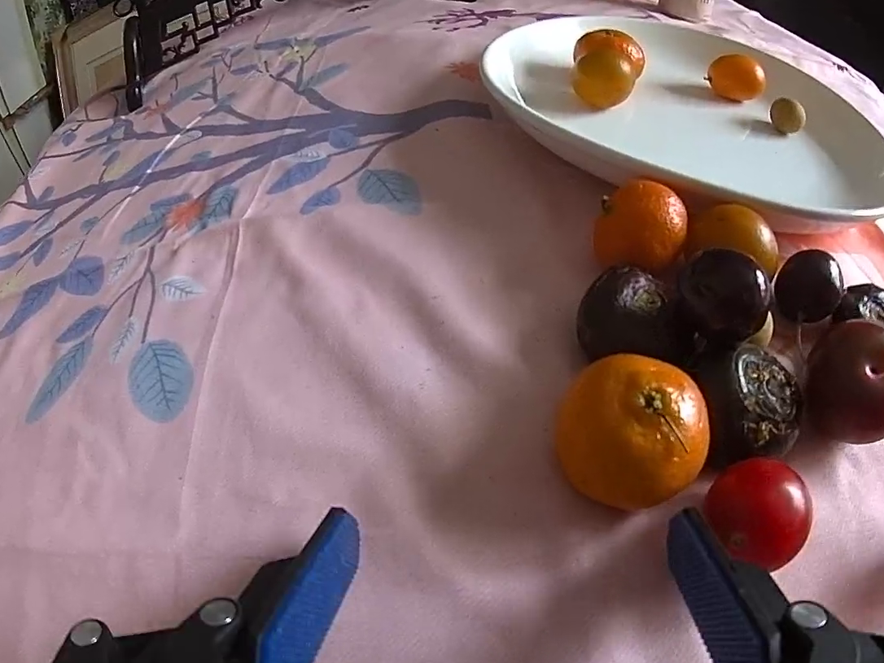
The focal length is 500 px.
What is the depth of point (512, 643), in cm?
11.0
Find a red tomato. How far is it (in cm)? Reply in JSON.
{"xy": [759, 511], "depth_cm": 11.0}
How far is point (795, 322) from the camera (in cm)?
17.1
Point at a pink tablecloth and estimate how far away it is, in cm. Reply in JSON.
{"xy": [347, 370], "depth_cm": 15.6}
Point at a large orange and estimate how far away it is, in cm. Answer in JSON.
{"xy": [632, 427], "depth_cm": 11.2}
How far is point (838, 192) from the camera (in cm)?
22.3
